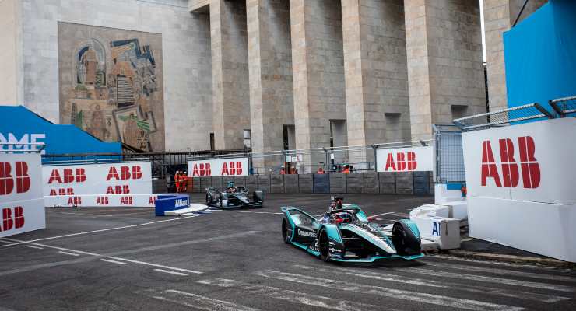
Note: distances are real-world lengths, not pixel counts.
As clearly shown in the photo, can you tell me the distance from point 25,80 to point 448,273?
42963 mm

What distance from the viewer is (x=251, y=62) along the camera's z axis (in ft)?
152

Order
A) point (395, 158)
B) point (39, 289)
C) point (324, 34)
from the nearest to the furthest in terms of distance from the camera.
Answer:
point (39, 289) < point (395, 158) < point (324, 34)

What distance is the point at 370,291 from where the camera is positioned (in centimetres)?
788

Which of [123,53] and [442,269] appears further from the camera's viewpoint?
[123,53]

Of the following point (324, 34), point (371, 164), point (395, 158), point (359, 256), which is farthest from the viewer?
point (324, 34)

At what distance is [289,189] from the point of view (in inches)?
1318

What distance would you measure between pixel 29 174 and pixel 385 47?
89.1 feet

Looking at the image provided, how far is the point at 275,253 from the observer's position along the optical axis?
12.0m

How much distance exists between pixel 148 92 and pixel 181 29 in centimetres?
752

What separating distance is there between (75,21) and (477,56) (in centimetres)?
3268

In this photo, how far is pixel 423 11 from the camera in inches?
1326

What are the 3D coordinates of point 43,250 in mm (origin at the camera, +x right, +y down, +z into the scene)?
(-6022, 2353, 13711)

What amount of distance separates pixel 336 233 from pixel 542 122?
14.4 feet

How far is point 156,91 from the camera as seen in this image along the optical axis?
51.6 m

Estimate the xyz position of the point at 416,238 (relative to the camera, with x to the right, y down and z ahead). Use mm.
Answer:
(2440, 1570, 10523)

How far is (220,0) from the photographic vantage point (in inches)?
1959

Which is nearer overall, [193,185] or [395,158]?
[395,158]

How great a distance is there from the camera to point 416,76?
34219 millimetres

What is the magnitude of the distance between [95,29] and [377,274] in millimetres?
44648

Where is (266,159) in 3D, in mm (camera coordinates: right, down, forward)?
(-1745, 349, 45281)

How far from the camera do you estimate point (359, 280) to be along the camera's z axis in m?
8.83
